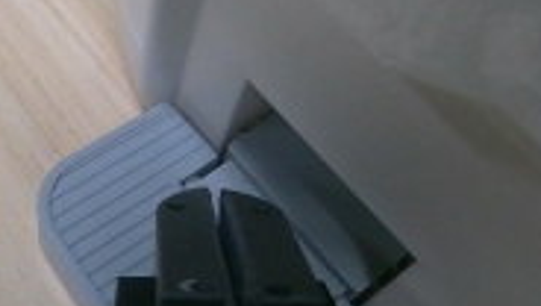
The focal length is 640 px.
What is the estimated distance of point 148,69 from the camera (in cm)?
12.3

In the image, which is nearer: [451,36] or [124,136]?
[451,36]

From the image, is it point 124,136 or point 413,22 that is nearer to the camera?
point 413,22

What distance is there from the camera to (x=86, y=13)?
0.150m

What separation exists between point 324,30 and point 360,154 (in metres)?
0.020

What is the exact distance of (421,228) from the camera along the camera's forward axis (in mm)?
97

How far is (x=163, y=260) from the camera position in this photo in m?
0.078

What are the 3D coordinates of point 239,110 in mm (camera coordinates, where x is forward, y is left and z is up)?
(116, 6, 8)

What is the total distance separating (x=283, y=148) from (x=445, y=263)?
0.038 metres

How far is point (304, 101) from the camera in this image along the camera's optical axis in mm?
101

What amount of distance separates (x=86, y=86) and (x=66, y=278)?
0.048 meters

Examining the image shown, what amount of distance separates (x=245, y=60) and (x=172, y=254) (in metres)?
0.039

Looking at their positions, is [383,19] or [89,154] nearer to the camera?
[383,19]

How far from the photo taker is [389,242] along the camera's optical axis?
112 mm

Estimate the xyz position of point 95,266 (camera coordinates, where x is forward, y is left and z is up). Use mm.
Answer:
(107, 30, -20)

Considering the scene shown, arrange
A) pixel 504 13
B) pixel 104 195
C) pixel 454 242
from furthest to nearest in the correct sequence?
pixel 104 195 → pixel 454 242 → pixel 504 13

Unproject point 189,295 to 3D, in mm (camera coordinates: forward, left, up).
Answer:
(72, 9, -16)

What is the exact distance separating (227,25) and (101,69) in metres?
0.049

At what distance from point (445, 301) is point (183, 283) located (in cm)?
4.6

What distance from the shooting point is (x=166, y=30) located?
0.112 metres

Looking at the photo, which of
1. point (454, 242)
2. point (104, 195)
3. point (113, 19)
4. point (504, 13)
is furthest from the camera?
point (113, 19)

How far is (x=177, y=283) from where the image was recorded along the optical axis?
0.074 m

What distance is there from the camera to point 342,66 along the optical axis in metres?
0.090
